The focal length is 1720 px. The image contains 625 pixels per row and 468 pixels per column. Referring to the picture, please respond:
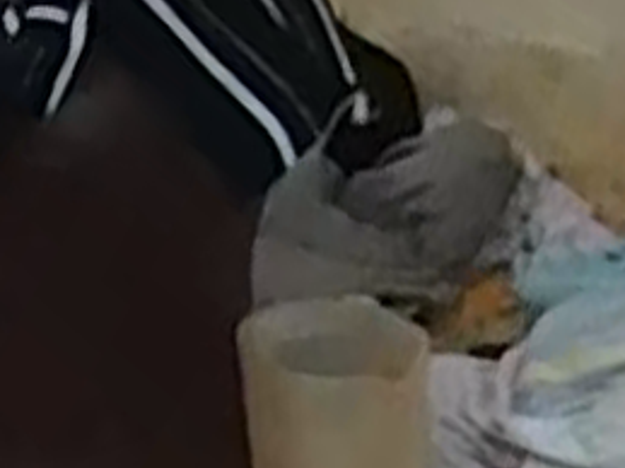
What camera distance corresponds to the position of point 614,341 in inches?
48.20

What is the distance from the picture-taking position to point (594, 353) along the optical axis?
1.22 m

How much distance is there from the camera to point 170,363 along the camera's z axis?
1.08m

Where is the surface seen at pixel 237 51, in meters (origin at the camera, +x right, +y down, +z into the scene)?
(-0.047, -0.114, 1.076)

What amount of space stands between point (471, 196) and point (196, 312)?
0.73 metres

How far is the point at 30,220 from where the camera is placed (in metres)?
1.03

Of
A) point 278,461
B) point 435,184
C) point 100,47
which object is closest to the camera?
point 100,47

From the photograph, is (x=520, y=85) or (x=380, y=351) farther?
(x=520, y=85)

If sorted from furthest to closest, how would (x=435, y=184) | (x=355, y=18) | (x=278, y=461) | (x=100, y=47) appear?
(x=355, y=18) → (x=435, y=184) → (x=278, y=461) → (x=100, y=47)

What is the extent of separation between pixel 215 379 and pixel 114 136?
0.20 meters

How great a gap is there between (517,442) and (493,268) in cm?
53.8

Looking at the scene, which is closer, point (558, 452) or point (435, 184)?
point (558, 452)

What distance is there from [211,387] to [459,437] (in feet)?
0.74

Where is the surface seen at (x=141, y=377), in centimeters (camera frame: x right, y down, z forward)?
(-10.6, 8.9, 105.7)

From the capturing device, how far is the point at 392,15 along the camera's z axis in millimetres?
2034

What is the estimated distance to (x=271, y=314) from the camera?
4.011 feet

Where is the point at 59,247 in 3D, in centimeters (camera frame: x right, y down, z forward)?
(-14.8, 0.8, 99.8)

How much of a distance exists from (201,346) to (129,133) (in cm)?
16.8

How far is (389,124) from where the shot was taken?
1.90 m

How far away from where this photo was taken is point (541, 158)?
6.214 ft

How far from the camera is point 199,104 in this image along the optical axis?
1.07 meters

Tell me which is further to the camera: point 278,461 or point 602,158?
point 602,158

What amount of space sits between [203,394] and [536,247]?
2.413 feet
